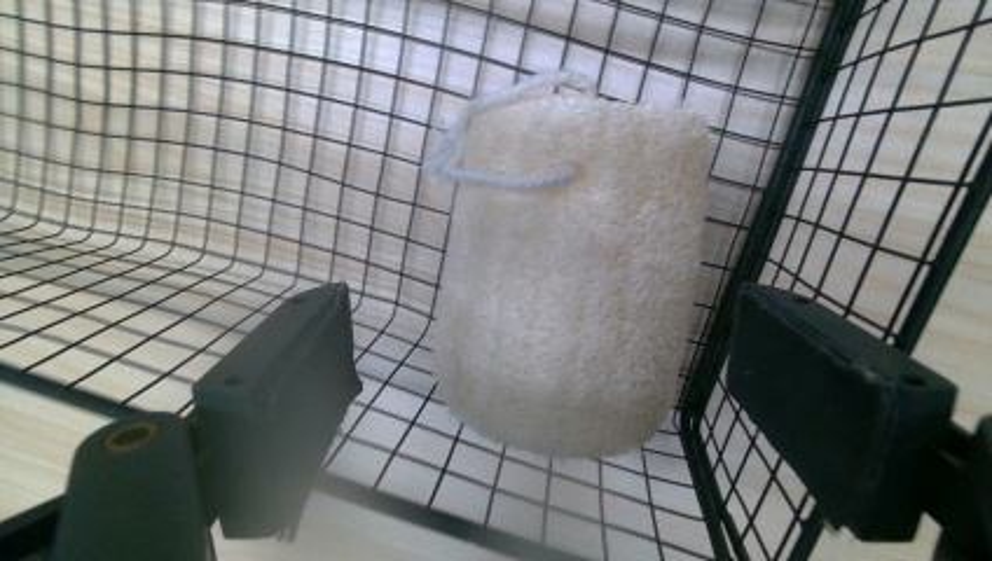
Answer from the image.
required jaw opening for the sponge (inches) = 2.3
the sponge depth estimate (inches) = 4.2
